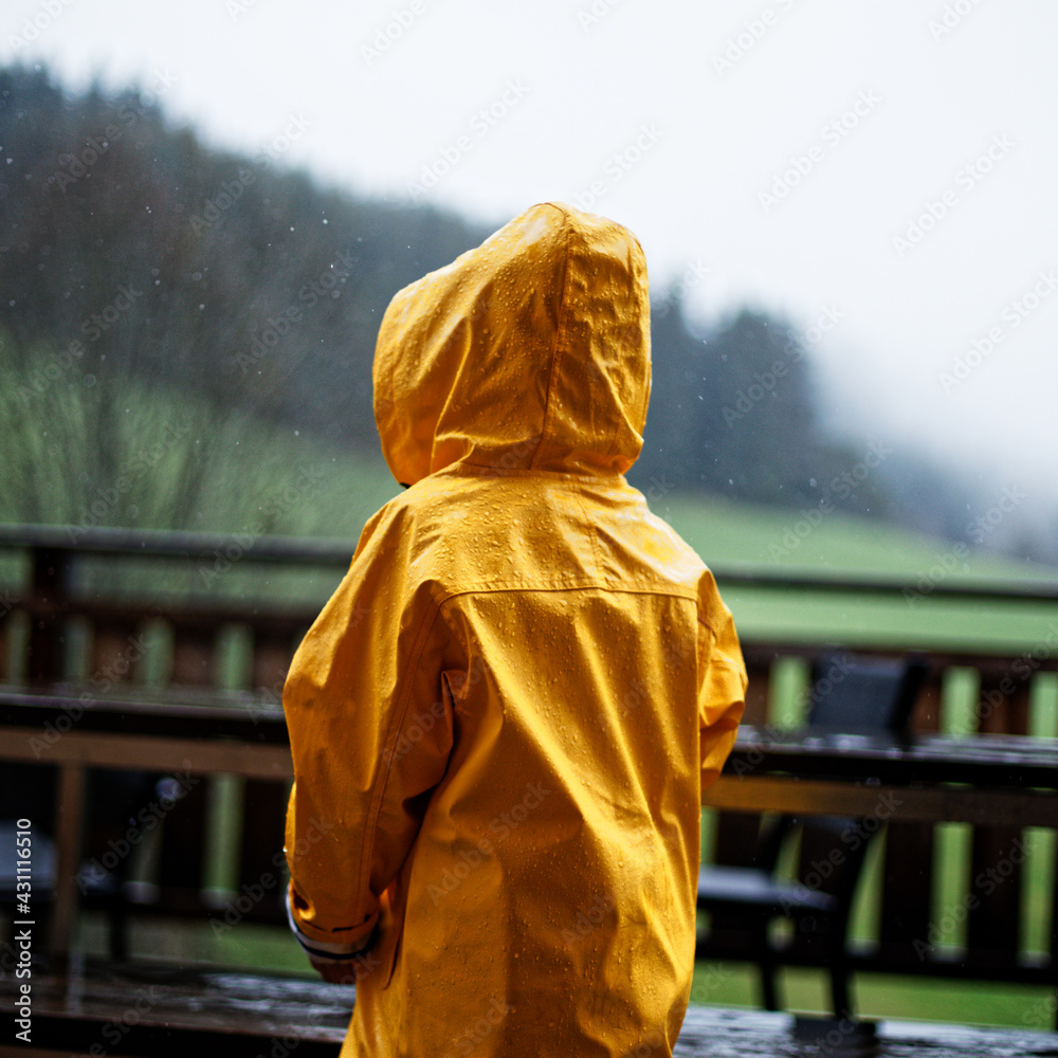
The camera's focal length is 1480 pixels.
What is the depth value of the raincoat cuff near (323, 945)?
1363 millimeters
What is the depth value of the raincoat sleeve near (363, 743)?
1303 millimeters
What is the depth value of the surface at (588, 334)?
1350 millimeters
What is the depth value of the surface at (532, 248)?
1339 millimeters
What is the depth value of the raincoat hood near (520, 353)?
1332 millimeters
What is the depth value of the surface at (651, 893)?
1332 millimeters
